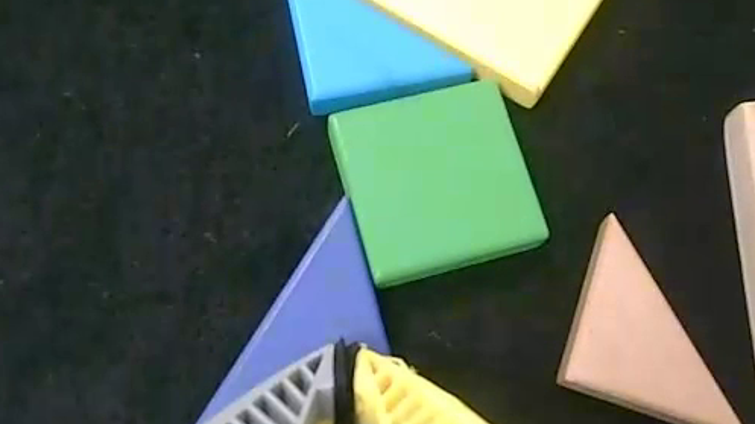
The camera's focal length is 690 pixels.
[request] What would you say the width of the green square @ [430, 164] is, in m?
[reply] 0.035 m
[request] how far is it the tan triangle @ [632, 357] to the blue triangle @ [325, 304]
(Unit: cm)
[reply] 5.7 cm
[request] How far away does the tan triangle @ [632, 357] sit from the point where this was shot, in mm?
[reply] 127 mm
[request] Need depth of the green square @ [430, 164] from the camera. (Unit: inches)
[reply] 5.3 in
